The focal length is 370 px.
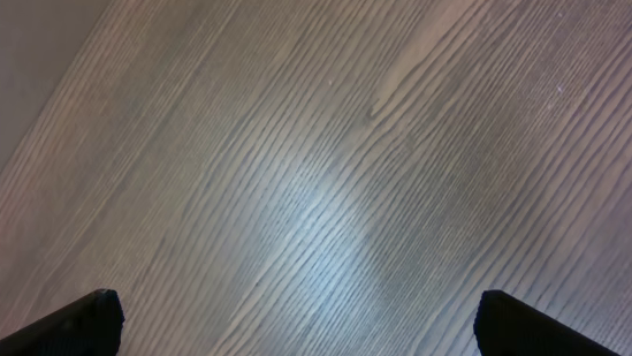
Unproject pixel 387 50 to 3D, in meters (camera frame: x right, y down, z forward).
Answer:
(0.076, -0.138, 0.406)

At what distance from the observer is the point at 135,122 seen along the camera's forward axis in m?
0.449

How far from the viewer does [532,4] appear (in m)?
0.386

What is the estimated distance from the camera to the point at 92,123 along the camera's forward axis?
459 millimetres

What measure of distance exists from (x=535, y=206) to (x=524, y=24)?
0.598 ft

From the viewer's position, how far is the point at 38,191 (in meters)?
0.463

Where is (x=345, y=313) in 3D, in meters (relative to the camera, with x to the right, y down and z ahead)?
(0.030, 0.138, 0.384)

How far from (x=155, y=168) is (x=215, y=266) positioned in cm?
13.9

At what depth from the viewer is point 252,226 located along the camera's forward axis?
41.0 centimetres

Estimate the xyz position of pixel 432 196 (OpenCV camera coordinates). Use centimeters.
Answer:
(11.6, 1.8, 38.2)

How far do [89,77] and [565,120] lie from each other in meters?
0.550

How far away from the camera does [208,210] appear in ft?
1.380

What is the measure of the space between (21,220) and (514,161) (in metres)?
0.590

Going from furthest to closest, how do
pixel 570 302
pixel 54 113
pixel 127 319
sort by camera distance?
1. pixel 54 113
2. pixel 127 319
3. pixel 570 302

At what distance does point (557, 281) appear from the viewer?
0.357 meters

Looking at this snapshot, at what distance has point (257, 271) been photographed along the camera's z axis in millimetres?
404

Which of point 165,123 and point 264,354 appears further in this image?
point 165,123

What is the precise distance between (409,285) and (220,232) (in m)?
0.208

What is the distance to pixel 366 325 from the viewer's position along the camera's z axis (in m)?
0.380

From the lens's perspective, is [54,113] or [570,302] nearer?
[570,302]

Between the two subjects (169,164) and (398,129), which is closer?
(398,129)

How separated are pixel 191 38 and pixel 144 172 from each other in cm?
17.4

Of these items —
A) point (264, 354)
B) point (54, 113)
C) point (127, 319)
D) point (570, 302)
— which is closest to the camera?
point (570, 302)
